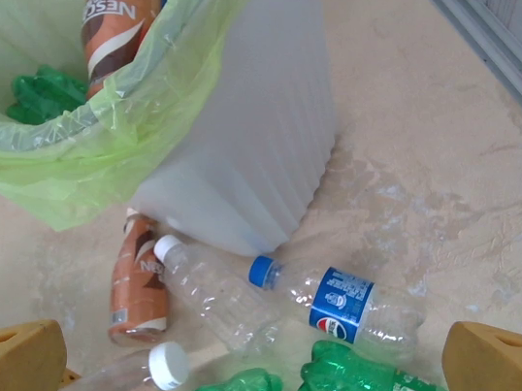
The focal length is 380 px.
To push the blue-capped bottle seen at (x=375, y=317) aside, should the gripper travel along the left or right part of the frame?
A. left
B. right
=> B
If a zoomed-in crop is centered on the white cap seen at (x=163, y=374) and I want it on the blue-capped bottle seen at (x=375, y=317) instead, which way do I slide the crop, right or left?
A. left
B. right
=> B
